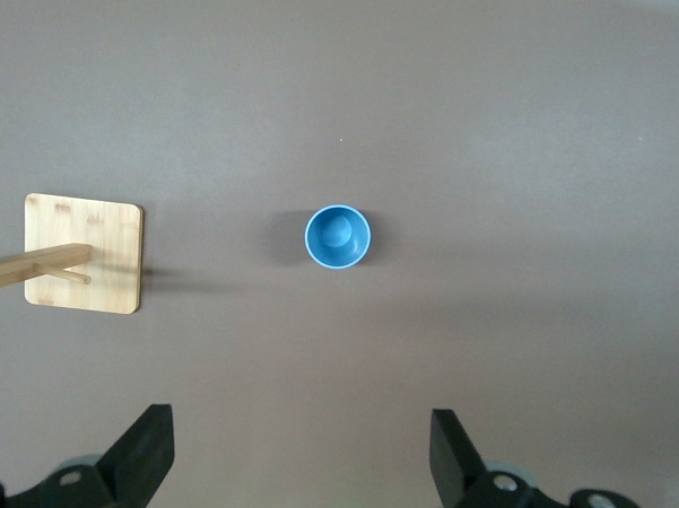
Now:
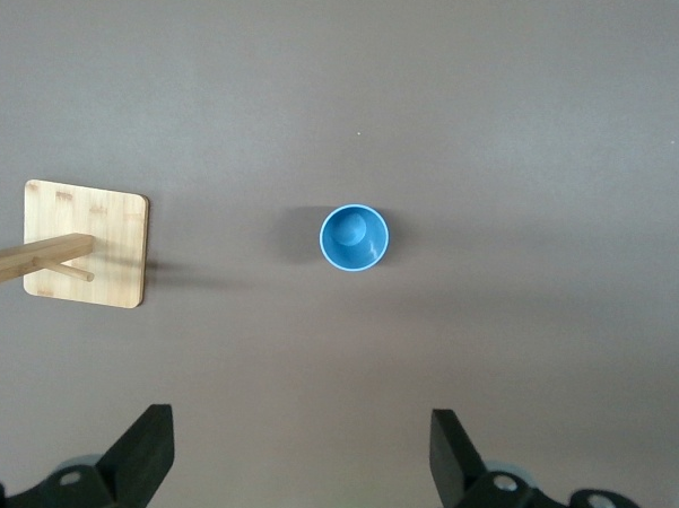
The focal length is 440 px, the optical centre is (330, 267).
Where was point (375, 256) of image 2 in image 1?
[358, 254]
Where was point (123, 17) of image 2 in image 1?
[116, 38]
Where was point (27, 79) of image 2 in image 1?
[27, 99]
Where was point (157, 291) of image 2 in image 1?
[153, 297]
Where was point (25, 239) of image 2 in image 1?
[25, 249]
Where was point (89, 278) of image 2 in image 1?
[87, 281]
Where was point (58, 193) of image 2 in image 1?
[56, 205]
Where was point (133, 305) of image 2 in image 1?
[130, 311]
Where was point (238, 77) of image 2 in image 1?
[225, 90]
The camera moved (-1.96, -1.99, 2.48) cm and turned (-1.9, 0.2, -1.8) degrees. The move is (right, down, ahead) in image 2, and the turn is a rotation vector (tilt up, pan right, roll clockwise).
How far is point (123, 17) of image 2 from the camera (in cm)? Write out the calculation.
Same point in image 1: (116, 38)
Lens distortion: small
Corrected for the turn = (116, 38) rotated by (1.9, -0.2, 1.8) degrees = (118, 12)
Disparity in x = 118 - 123 = -5 px, too small to triangulate
Depth by eye: about 55.3 cm
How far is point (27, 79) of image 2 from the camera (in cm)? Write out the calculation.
Same point in image 1: (27, 99)
Lens distortion: small
Corrected for the turn = (27, 99) rotated by (1.9, -0.2, 1.8) degrees = (26, 72)
Disparity in y = 72 - 79 = -7 px, too small to triangulate
Depth by eye: about 56.5 cm
